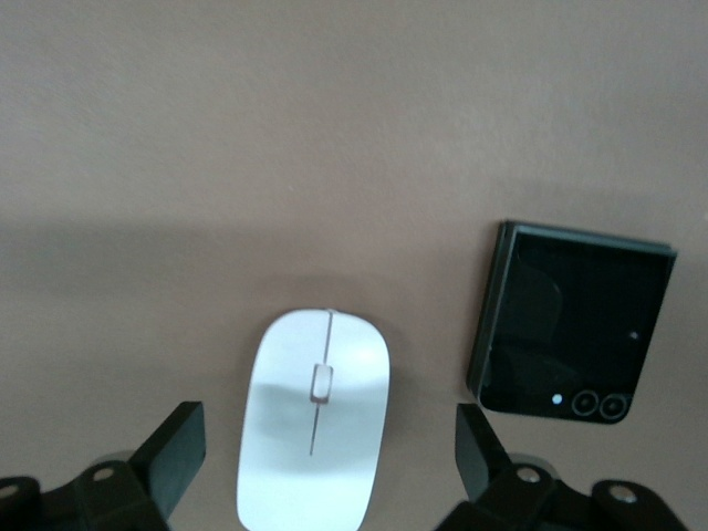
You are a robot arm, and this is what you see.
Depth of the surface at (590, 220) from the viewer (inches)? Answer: 7.3 in
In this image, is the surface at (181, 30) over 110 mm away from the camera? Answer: Yes
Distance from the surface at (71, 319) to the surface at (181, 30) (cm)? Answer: 12.7 cm
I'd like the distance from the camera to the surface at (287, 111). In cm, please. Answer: 17.2 cm
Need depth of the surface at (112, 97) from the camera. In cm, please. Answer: 16.7 cm
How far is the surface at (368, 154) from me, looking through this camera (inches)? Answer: 7.0 in
